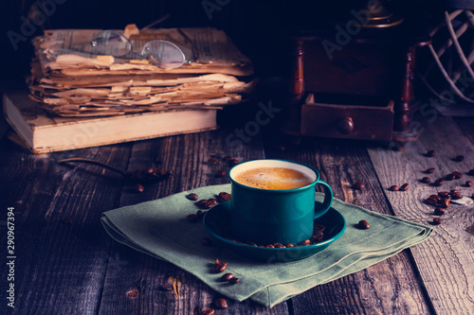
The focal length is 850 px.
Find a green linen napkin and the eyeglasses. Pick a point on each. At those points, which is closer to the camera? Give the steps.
Green linen napkin: pixel (255, 275), depth ≈ 74.2 cm
Eyeglasses: pixel (148, 51), depth ≈ 108.8 cm
Depths: 74.2 < 108.8
Closer: green linen napkin
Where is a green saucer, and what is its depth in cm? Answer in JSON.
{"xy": [271, 253], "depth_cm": 74.8}
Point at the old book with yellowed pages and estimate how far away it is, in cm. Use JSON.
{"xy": [97, 127], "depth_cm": 105.3}
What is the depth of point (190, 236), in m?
0.809
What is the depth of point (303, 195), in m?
0.756
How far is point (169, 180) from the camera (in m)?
0.960
